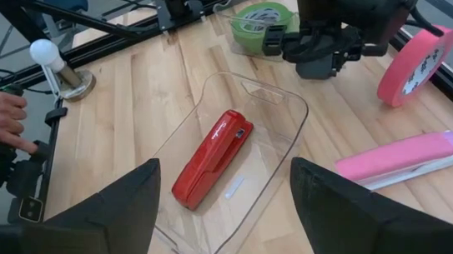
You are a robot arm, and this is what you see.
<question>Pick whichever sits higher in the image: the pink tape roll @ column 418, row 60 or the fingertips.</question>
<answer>the pink tape roll @ column 418, row 60</answer>
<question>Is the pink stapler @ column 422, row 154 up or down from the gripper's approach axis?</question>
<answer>down</answer>
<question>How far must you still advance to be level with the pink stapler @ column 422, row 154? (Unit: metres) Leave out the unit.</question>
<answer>0.194</answer>
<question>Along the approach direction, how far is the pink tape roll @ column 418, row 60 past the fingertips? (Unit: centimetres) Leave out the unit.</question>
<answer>25.8</answer>
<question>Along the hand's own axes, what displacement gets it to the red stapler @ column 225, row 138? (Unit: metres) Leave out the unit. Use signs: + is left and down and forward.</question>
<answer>(-0.026, 0.115, 0.292)</answer>
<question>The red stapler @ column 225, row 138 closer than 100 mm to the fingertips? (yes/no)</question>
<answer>no</answer>
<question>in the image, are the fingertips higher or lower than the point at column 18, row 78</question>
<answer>lower</answer>
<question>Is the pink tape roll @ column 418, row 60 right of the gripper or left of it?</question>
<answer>right</answer>
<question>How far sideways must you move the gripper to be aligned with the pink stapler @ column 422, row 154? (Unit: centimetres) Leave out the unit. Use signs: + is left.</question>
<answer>-25.5</answer>
